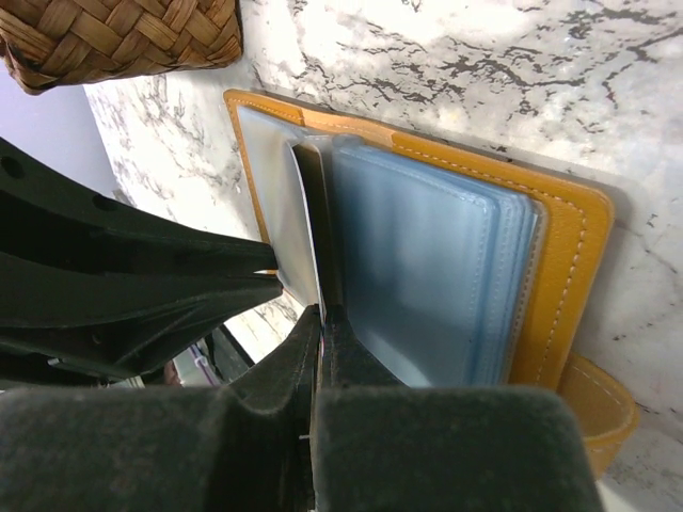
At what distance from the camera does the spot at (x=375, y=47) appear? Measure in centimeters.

11.5

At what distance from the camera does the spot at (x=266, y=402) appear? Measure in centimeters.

6.8

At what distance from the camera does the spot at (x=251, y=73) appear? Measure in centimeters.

17.7

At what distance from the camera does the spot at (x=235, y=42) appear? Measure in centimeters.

16.9

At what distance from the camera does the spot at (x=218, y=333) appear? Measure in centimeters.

45.0

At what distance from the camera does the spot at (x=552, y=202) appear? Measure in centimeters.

8.5

